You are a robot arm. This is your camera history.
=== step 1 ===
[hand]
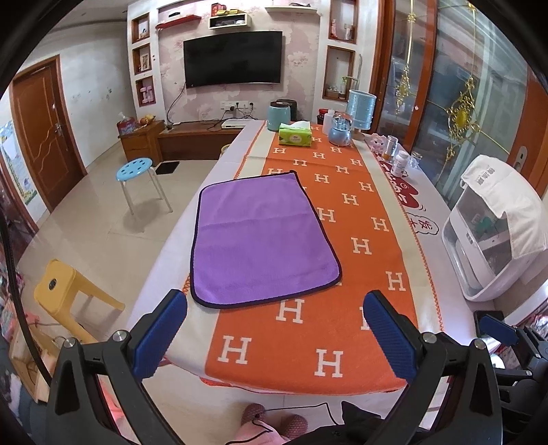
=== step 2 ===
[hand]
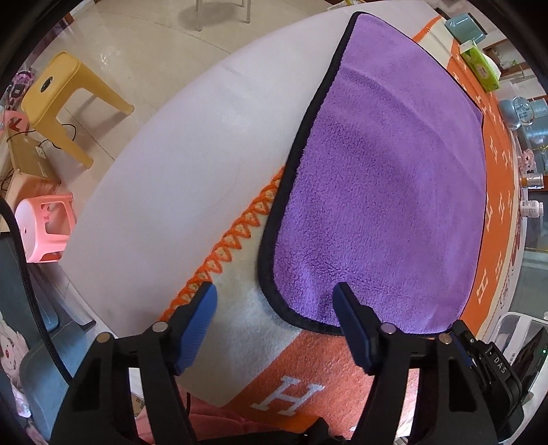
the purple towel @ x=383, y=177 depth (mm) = 133
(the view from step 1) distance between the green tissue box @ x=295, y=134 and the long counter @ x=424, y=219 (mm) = 568
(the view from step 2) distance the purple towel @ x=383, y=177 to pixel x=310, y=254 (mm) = 78
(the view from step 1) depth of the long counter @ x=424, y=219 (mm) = 532
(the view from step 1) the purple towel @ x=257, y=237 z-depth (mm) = 449
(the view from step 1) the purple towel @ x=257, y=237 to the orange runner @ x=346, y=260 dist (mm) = 195
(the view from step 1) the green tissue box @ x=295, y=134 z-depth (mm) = 767
